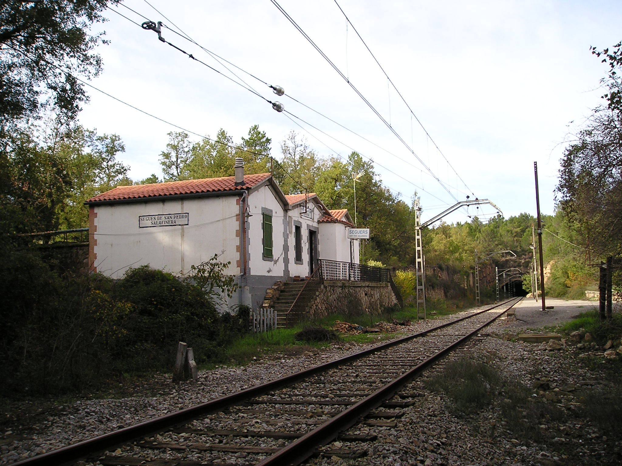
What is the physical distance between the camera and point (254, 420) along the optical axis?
6203mm

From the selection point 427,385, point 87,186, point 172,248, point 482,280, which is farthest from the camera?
point 482,280

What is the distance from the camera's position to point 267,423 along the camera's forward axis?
19.8 feet

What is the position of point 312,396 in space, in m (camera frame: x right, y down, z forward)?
(0.02, 2.37, 7.58)

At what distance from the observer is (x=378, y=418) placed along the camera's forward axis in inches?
249

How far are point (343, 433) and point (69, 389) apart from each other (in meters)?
4.83

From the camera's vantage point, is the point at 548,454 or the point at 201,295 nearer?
the point at 548,454

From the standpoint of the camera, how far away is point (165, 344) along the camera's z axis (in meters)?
12.0

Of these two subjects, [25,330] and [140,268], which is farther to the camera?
[140,268]

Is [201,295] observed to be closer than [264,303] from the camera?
Yes

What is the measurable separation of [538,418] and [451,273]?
50938 millimetres

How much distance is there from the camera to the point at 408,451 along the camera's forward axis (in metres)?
4.99

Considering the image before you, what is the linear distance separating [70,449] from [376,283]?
2618 centimetres

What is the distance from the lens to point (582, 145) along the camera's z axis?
11.4 metres

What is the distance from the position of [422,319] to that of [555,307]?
1132cm

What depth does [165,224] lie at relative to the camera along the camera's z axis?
1961cm

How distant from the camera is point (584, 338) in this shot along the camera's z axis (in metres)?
13.2

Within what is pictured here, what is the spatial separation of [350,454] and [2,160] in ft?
32.1

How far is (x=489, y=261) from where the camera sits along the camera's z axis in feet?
262

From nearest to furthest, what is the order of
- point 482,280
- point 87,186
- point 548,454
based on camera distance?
point 548,454 < point 87,186 < point 482,280

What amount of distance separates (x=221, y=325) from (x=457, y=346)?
6.34m

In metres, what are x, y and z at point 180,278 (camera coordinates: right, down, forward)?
(-4.77, 1.68, 19.11)

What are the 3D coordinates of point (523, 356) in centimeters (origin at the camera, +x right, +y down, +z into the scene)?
(465, 271, 1143)
